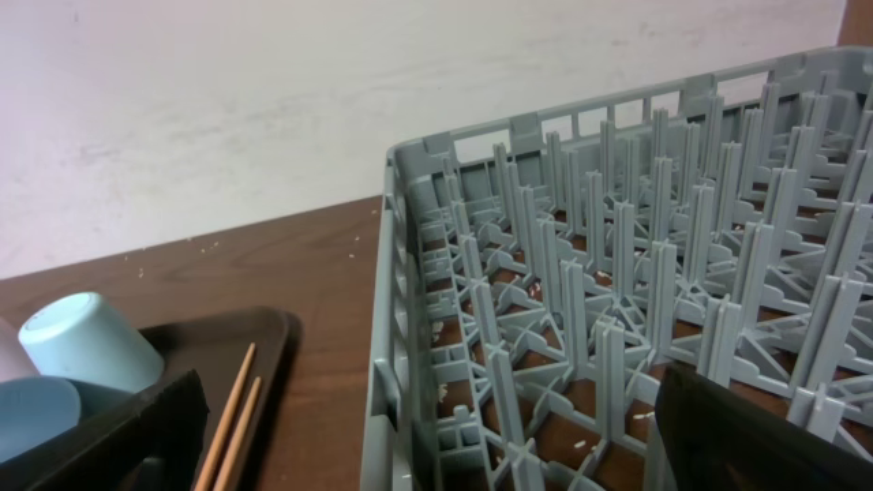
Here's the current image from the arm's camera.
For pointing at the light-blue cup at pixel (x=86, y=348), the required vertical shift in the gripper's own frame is down.
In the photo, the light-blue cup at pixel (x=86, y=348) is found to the left of the gripper.
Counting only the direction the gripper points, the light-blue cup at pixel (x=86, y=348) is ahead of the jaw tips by 191 millimeters.
